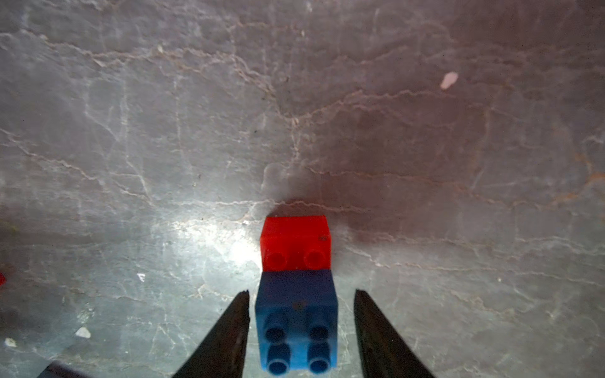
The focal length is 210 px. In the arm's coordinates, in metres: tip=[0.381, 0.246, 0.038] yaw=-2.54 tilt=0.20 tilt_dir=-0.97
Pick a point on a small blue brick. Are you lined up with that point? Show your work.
Small blue brick: pixel (297, 302)
Going straight down, the gripper lands at: (300, 306)
Gap right in the picture ≈ -0.001 m
Gap up in the picture ≈ 0.013 m
Picture right, in the arm's axes = (cos(yaw), sin(yaw)) = (cos(-2.54), sin(-2.54)) = (-0.824, -0.566)
Picture up, in the arm's axes = (-sin(yaw), cos(yaw)) = (0.566, -0.824)
Move = gap right · picture right + gap up · picture up = -0.001 · (-0.824, -0.566) + 0.013 · (0.566, -0.824) = (0.008, -0.010) m
New position = tip + move = (0.381, 0.246) + (0.008, -0.010) = (0.389, 0.236) m
Length of the move = √(0.008² + (-0.010)²) = 0.013 m
Lined up (within 0.02 m)? 0.013 < 0.02, so yes
